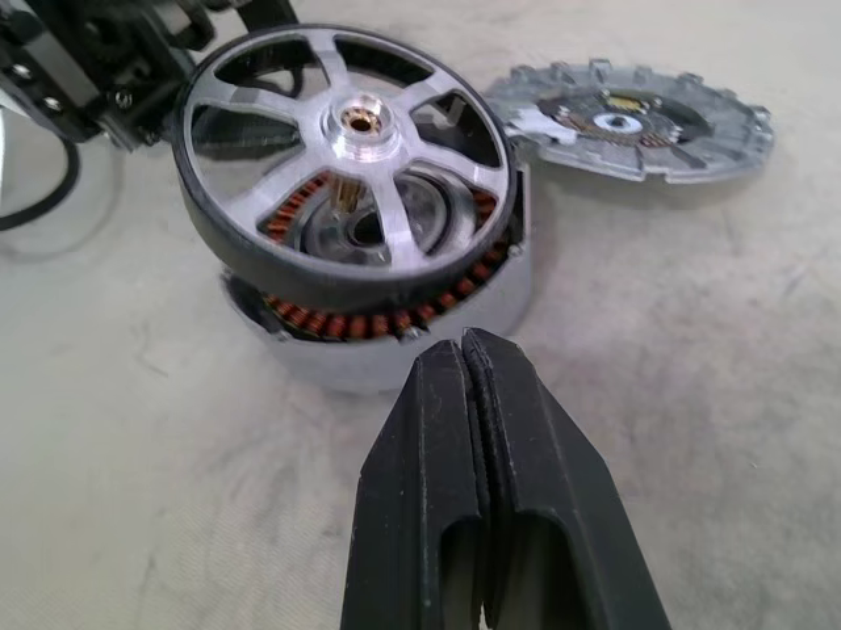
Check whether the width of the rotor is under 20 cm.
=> yes
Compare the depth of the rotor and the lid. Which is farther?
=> the lid
